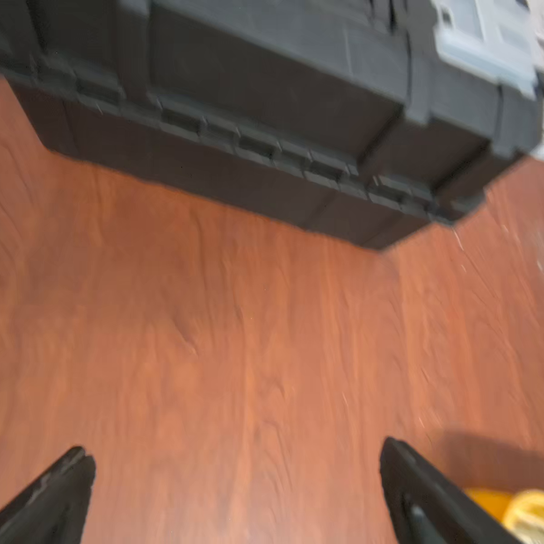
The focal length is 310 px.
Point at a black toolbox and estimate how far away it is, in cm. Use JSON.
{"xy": [299, 110], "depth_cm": 21.0}
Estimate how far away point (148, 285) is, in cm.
28.7
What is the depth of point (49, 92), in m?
0.215
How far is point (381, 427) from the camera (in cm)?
29.9
